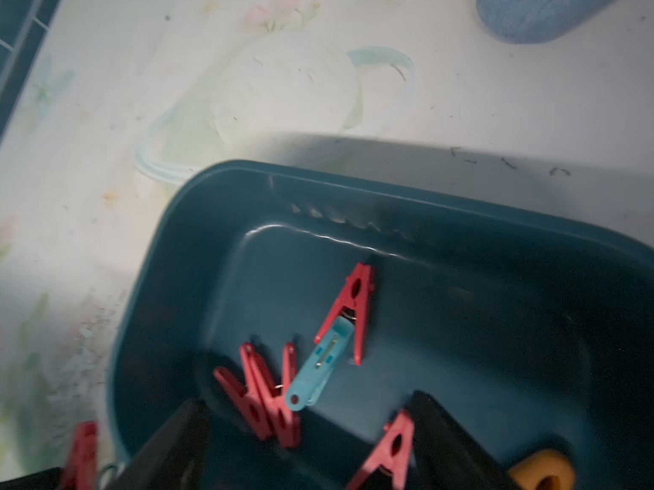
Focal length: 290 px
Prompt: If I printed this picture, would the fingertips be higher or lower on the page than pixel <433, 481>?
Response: higher

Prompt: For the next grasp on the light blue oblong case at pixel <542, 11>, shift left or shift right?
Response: right

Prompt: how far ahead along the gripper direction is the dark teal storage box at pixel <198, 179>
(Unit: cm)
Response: 10.4 centimetres

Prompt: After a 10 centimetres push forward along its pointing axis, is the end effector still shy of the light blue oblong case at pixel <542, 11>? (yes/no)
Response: yes

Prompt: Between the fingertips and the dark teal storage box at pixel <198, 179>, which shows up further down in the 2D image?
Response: the fingertips

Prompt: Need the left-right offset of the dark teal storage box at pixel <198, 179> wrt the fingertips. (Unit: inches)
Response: left by 2.4 inches

